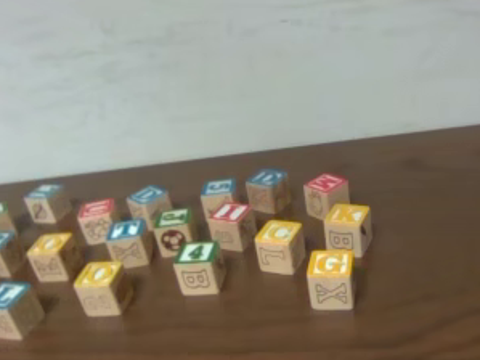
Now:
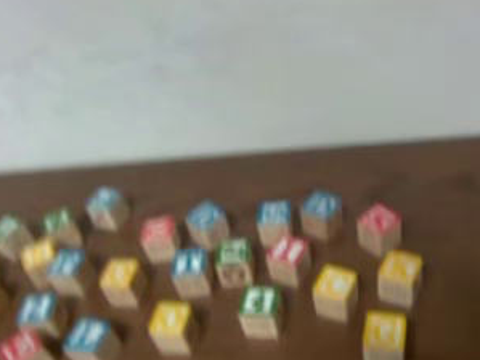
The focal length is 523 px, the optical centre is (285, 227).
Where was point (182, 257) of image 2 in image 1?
[118, 227]
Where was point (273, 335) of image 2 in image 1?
[213, 292]
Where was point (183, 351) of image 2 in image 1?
[113, 312]
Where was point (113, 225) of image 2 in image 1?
[52, 218]
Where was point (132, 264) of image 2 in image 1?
[64, 236]
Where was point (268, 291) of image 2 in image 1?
[208, 244]
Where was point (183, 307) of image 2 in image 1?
[114, 265]
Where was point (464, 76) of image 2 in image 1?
[405, 67]
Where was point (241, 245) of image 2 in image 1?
[182, 212]
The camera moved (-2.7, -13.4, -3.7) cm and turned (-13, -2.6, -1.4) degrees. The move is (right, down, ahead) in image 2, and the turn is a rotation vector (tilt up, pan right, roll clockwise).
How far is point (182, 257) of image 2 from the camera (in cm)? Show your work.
Same point in image 1: (118, 227)
Lens distortion: small
Without the rotation = (118, 227) rotated by (13, 2.6, 1.4) degrees = (141, 103)
Disparity in y = 103 - 257 = -154 px
Pixels from centre = 103 - 227 = -124 px
Depth = (focal length · move down - pixels from centre · move ahead) / disparity = (523 · (-13.4) - (-124) · (-3.7)) / (-154) = (-7008.2 - 458.8) / (-154) = -7467 / (-154) = 48.5 cm
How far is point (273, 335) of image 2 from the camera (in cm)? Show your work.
Same point in image 1: (213, 292)
Lens distortion: small
Without the rotation = (213, 292) rotated by (13, 2.6, 1.4) degrees = (237, 171)
Disparity in y = 171 - 335 = -164 px
Pixels from centre = 171 - 227 = -56 px
Depth = (focal length · move down - pixels from centre · move ahead) / disparity = (523 · (-13.4) - (-56) · (-3.7)) / (-164) = (-7008.2 - 207.2) / (-164) = -7215.4 / (-164) = 44.0 cm
